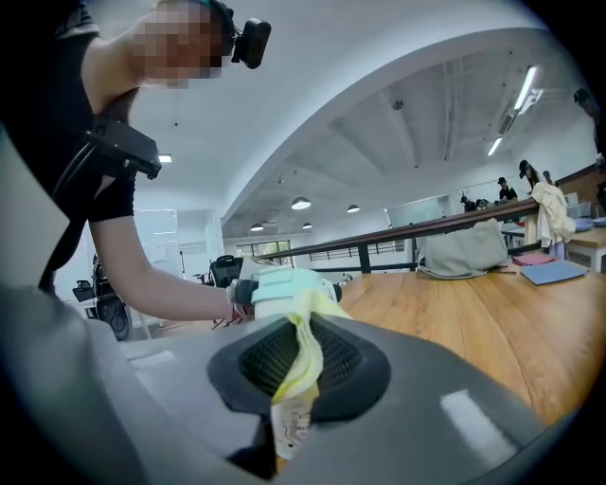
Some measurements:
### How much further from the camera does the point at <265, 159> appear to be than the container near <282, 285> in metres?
roughly 1.48 m

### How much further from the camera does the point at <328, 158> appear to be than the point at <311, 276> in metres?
roughly 3.44 m

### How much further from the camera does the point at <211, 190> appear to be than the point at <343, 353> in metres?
roughly 2.91 m

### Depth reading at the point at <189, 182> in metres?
roughly 2.64 m

